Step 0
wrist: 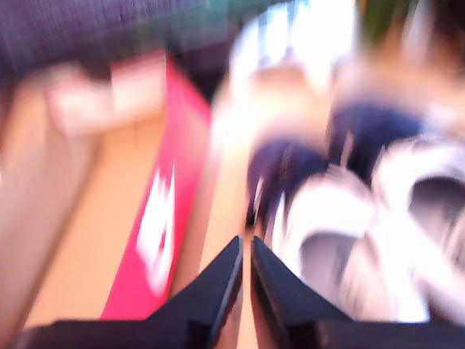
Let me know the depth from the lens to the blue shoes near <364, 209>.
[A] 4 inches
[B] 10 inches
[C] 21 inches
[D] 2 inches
[B]
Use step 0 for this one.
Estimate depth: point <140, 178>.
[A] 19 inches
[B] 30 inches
[A]
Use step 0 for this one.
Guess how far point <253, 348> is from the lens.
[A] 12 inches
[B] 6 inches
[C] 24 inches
[A]
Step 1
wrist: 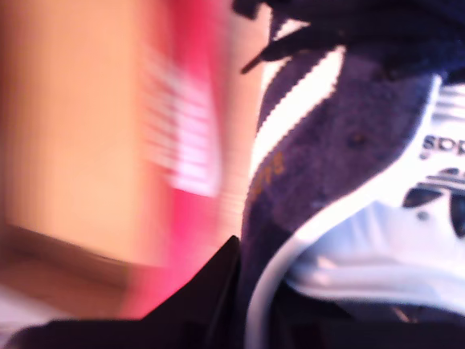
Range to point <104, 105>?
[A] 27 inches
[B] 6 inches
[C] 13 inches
[C]
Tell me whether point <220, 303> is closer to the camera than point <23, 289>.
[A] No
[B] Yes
[B]
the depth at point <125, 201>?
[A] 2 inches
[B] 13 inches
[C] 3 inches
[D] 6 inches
[B]
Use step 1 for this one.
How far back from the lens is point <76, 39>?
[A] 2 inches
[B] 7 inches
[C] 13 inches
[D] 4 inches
[C]
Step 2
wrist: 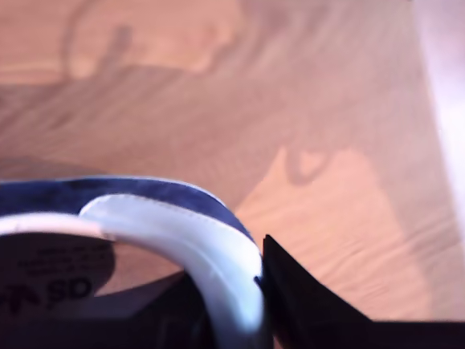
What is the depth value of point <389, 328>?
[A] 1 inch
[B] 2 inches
[B]
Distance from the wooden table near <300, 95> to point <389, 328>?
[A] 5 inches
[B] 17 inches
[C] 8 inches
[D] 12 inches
[C]
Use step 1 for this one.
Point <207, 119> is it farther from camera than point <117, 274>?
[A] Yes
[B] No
[B]
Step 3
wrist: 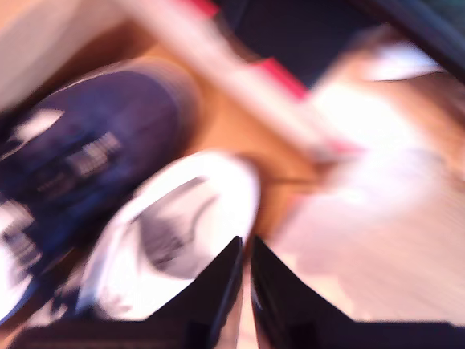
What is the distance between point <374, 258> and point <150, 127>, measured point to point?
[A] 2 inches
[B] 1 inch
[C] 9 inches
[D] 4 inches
[C]
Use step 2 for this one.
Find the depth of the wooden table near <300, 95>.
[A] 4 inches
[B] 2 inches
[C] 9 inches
[C]
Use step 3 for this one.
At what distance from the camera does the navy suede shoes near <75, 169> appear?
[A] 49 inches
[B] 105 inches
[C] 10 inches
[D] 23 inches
[C]
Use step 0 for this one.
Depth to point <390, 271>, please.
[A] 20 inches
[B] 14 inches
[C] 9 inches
[C]
